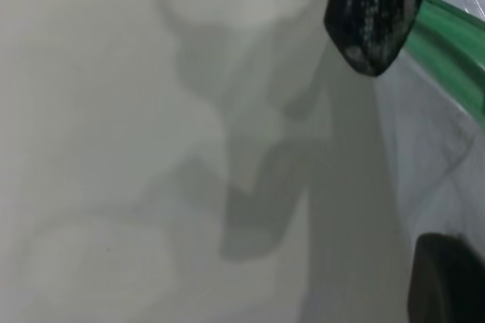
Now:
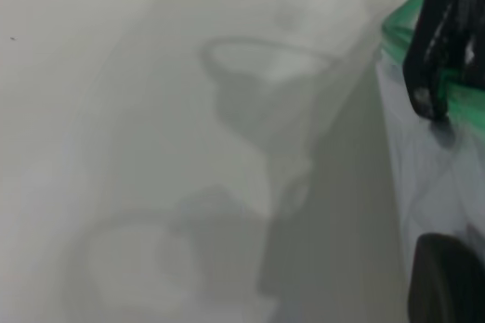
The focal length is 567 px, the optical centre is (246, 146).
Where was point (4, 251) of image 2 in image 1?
out of view
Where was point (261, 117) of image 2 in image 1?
[228, 70]
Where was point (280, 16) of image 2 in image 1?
out of view
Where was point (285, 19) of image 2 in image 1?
out of view
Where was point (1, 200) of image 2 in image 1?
out of view
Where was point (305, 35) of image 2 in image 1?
out of view
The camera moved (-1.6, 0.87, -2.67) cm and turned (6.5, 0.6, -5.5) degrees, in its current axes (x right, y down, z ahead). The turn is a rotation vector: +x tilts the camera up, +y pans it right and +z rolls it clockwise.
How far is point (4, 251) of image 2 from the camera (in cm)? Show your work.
In image 1: out of view, so can't triangulate
Depth by eye ≈ 21.4 cm
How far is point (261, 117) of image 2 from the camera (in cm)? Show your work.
In image 1: (228, 70)
Lens distortion: small
Corrected for the turn = (228, 70) rotated by (-6.5, -0.6, 5.5) degrees = (226, 133)
Parallax in x = 226 - 261 = -35 px
Pixels from centre = 226 - 246 = -20 px
Depth = (focal length × move right - pixels from centre × move ahead) / parallax = (567 × (-1.6) - (-20) × (-2.67)) / (-35) = (-907.2 - 53.4) / (-35) = -960.6 / (-35) = 27.4 cm
